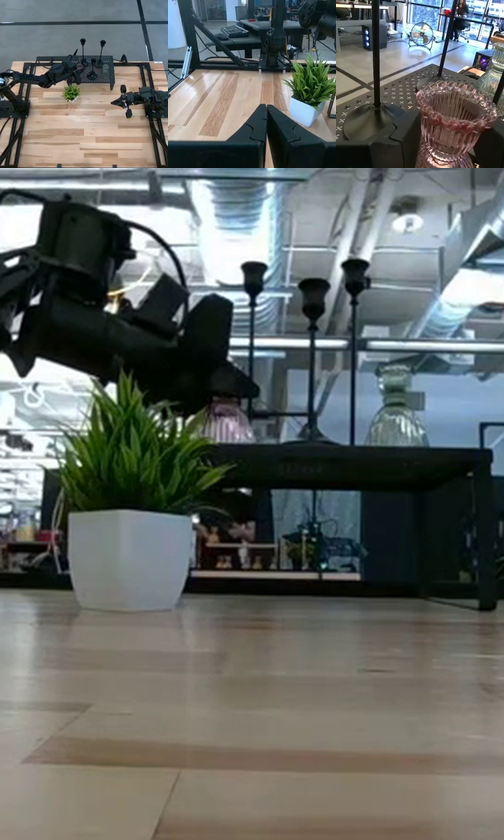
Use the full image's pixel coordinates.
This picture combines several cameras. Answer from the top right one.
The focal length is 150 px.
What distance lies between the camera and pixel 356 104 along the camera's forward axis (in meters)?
0.213

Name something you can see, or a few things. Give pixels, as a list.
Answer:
- green glass cup [497,77]
- pink glass cup [454,118]

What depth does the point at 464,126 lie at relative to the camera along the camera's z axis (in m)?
0.070

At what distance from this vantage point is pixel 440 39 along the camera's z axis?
4.394m

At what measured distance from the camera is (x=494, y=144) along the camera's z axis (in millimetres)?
65

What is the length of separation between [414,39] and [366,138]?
12.596 ft

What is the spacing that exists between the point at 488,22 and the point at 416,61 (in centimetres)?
212.2

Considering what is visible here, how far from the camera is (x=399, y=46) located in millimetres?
3705

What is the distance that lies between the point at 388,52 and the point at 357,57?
0.637 metres

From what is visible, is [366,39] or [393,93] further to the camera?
[366,39]

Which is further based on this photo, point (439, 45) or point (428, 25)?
point (439, 45)

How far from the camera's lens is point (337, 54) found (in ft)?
9.449

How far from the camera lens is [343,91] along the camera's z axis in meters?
1.914

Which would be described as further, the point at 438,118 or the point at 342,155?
the point at 438,118

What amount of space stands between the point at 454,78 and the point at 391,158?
27.5 cm

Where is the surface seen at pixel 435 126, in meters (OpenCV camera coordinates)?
(0.008, 0.021, 0.075)

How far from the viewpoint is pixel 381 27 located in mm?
3209

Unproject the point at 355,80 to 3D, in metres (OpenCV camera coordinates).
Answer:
(-0.895, -0.055, 2.186)
